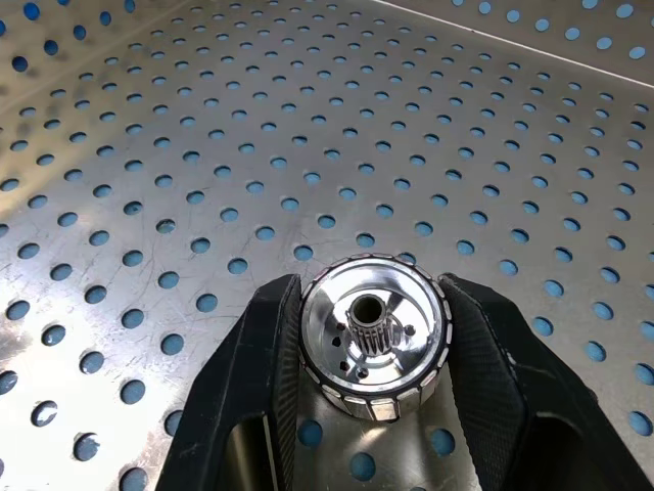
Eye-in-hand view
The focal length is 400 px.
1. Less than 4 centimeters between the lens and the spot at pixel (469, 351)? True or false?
False
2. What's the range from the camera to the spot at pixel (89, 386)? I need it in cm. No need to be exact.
11 centimeters
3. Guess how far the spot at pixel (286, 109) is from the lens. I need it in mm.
183 millimeters
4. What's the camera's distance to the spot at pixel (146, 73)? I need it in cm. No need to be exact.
19 centimeters
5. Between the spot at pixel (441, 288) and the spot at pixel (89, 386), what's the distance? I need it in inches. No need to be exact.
4 inches
